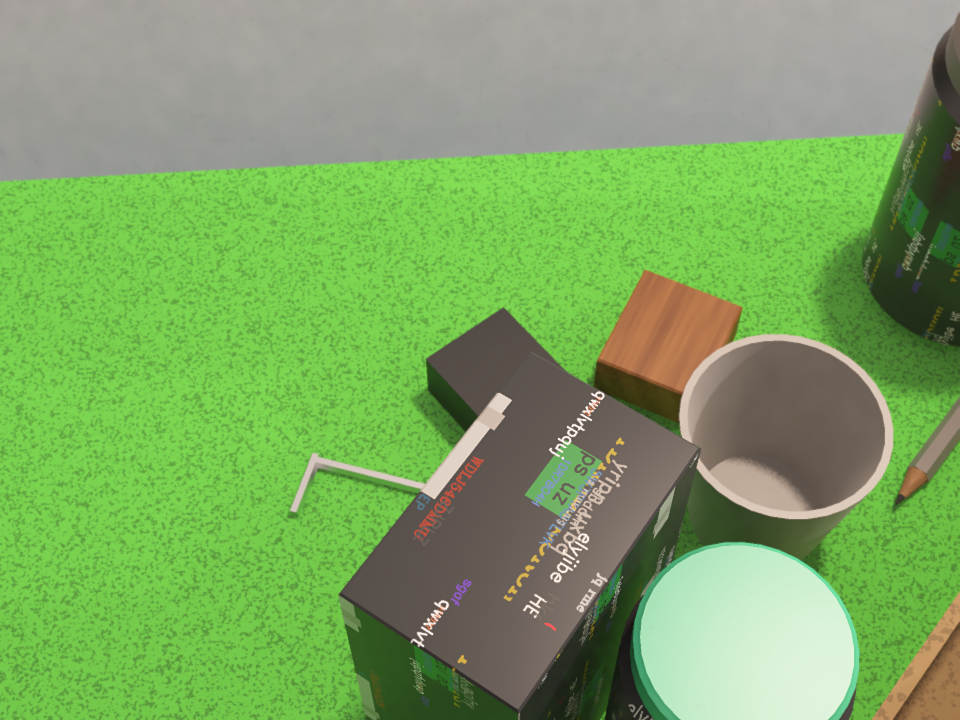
[request] Give me the direct distance from the hex key seen at (345,470) to point (805,458).
[A] 194 mm
[B] 294 mm
[reply] [A]
[request] please estimate depth for the block seen at (663,343)
[A] 629 mm
[B] 272 mm
[C] 956 mm
[D] 414 mm
[reply] [A]
[request] i need the depth for the box seen at (520,559)
[A] 928 mm
[B] 428 mm
[reply] [B]
[request] Estimate, in the real 3D scene, the distance from the cup seen at (781,442) to the box seen at (520,559).
[A] 348 mm
[B] 551 mm
[C] 220 mm
[reply] [C]
